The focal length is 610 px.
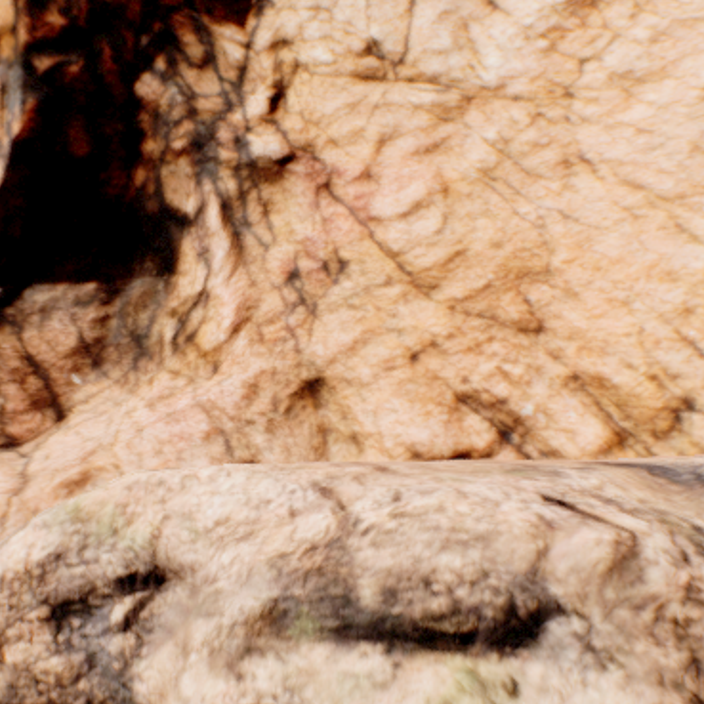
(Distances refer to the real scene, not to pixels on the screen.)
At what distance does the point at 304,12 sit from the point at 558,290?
7581mm

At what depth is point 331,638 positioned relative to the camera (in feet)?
9.97

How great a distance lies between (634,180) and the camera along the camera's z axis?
33.1 ft

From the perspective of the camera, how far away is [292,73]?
12019 mm

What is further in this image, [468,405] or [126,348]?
[126,348]

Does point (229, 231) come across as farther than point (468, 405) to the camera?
Yes

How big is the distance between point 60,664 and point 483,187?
9.04m

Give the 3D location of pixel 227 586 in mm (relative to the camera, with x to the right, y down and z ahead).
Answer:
(-762, 1442, 3515)

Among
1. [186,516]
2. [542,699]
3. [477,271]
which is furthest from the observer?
[477,271]

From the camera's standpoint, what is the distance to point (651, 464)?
4.13 meters

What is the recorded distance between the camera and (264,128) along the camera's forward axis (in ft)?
36.4

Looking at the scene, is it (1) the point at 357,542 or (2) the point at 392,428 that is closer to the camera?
(1) the point at 357,542

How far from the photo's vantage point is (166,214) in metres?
10.8

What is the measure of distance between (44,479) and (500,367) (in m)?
5.95

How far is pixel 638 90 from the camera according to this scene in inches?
443

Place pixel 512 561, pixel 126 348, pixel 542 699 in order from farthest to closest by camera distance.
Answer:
pixel 126 348
pixel 512 561
pixel 542 699

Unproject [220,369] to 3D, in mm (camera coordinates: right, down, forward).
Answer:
(-1970, 290, 8881)

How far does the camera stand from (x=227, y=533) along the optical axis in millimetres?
3800

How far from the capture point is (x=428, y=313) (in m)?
8.93

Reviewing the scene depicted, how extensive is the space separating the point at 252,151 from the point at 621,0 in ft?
24.0

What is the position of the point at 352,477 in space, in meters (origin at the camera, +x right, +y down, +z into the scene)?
(-0.01, 0.83, 3.91)

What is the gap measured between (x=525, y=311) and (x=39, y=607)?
283 inches

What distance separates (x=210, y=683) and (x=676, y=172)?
9.78 meters
